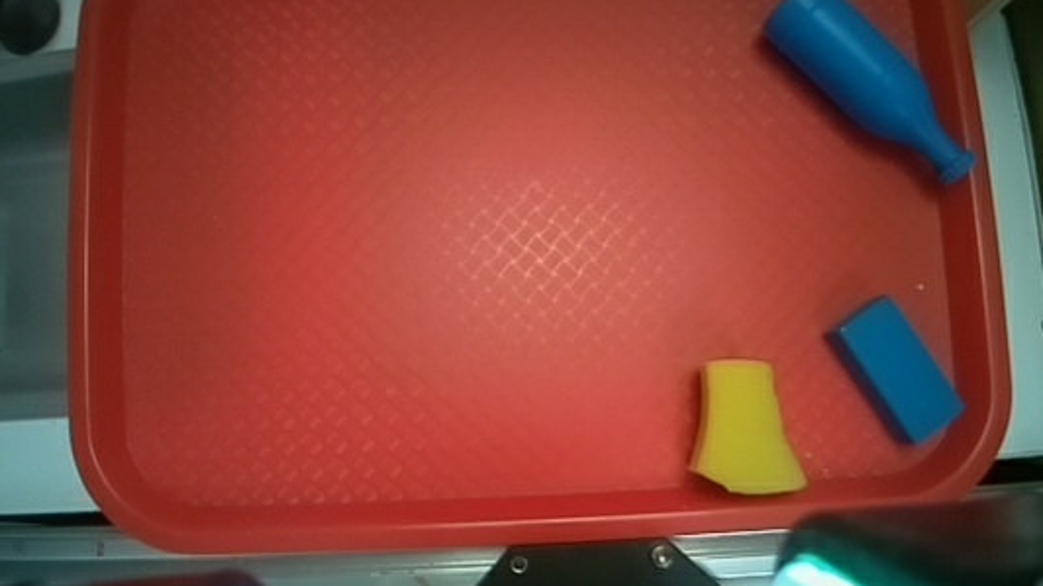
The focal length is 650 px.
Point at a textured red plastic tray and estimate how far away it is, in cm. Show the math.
Pixel: (442, 181)
Opposite edges: (73, 226), (993, 226)
Size in the image = 993 - 73 = 920 px
Real size ~ 40.8 cm
Distance from the camera = focal length * real size / size in the image = 650 * 40.8 / 920 = 28.8 cm
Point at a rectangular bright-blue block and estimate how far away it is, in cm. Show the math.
Pixel: (877, 341)
Opposite edges: (857, 313), (937, 430)
Size in the image = sqrt((937 - 857)**2 + (430 - 313)**2) = 142 px
Real size ~ 6.2 cm
Distance from the camera = focal length * real size / size in the image = 650 * 6.2 / 142 = 28.4 cm
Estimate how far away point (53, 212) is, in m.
0.299
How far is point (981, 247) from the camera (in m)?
0.276
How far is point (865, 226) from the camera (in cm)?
29.5
